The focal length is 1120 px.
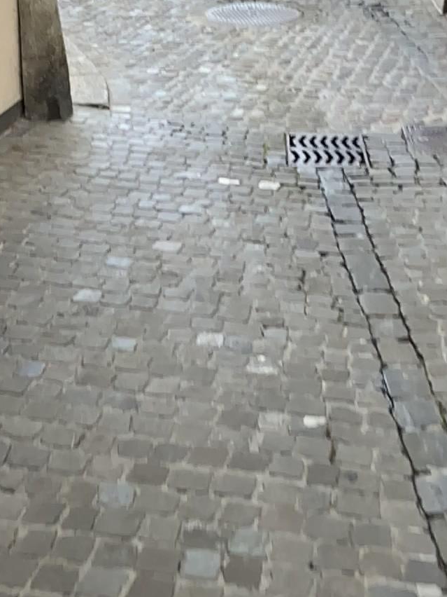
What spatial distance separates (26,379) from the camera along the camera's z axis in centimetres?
317

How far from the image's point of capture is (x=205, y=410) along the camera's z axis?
10.0ft

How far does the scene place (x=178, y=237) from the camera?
415 cm

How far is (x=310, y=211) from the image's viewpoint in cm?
447

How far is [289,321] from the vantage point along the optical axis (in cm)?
356

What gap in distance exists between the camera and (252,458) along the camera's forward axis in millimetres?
2857

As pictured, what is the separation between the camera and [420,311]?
144 inches

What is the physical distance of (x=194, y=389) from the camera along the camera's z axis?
3.15m

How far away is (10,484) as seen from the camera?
2706 millimetres

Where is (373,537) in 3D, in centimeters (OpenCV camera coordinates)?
(34, 53, 258)
